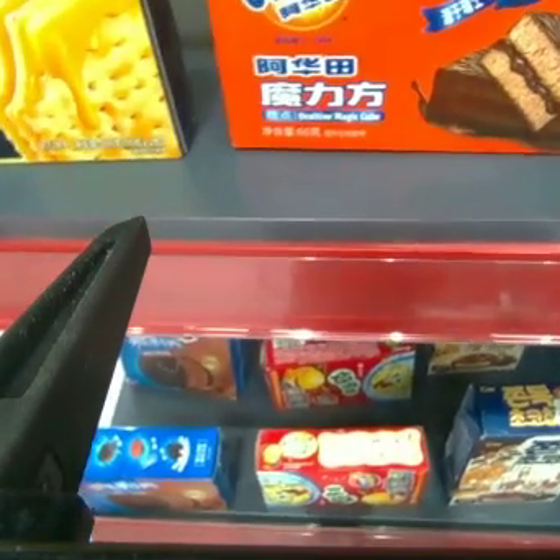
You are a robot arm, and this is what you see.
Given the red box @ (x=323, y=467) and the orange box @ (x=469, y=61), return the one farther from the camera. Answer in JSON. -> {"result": "red box"}
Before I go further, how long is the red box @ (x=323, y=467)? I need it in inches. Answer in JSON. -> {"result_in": 5.5}
